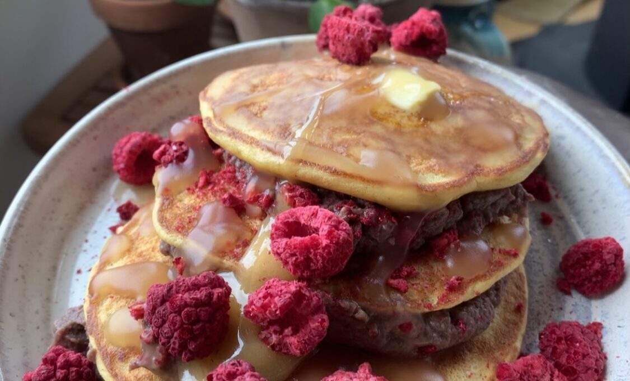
The golden pancake @ (373, 130) to the freeze-dried raspberry @ (188, 315), how far?
roughly 6.8cm
width of the freeze-dried raspberry @ (188, 315)?
roughly 2.0cm
how long is the golden pancake @ (373, 130) actually, not in the image
roughly 9.3cm
